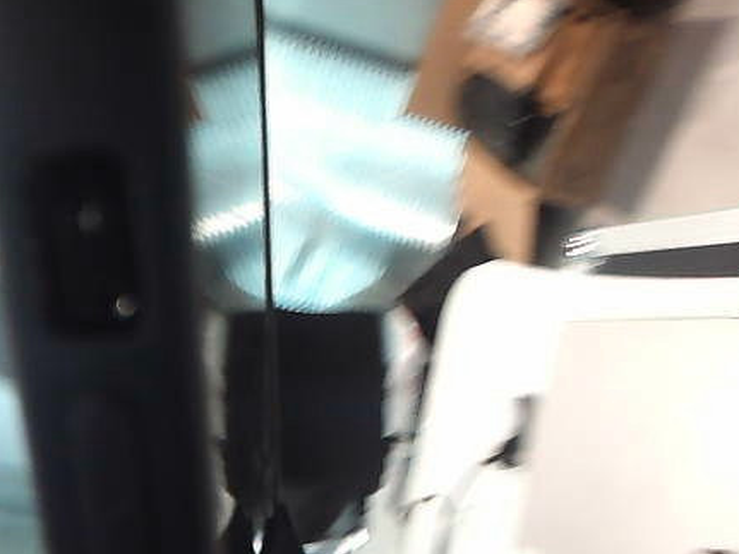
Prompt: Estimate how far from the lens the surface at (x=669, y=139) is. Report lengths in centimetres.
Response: Roughly 160.1 centimetres from the viewpoint.

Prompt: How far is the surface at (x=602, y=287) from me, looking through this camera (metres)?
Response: About 0.488 metres from the camera.

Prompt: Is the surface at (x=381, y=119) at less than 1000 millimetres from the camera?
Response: no

